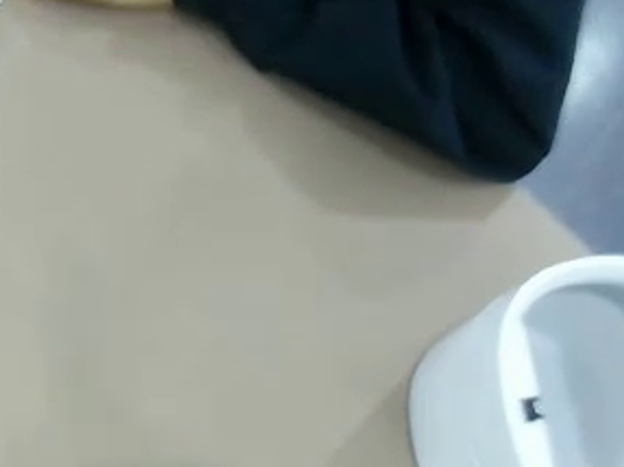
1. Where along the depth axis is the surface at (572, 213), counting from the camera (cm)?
Approx. 160.4 cm
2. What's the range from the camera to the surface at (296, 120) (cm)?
Approx. 52.7 cm
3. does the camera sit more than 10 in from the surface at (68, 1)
Yes
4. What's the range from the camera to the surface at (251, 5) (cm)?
Approx. 49.3 cm
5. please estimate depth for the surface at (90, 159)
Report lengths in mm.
Approx. 488 mm
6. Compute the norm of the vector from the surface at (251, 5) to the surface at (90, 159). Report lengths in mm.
Approx. 143 mm
